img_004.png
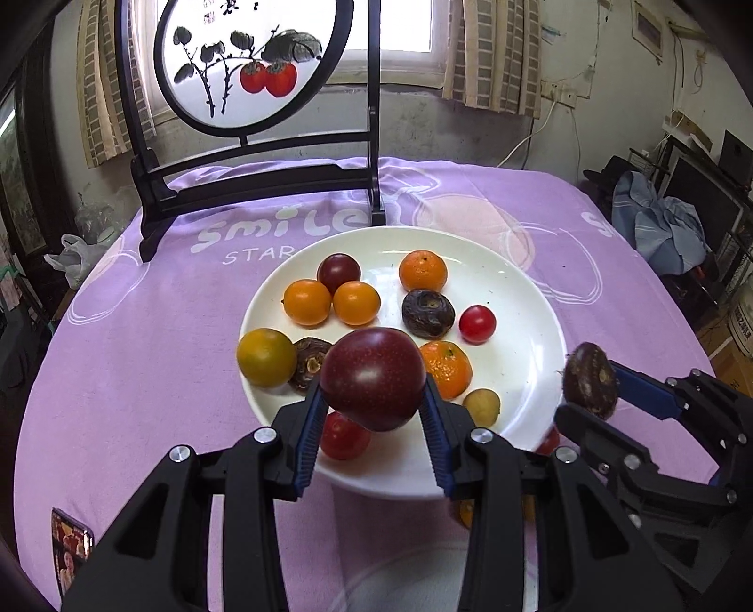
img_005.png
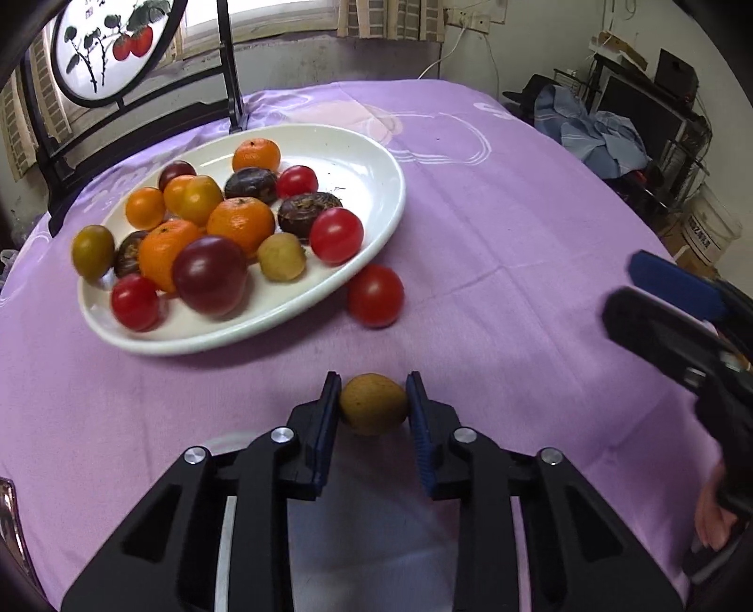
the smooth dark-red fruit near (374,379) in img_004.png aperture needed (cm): 3.8
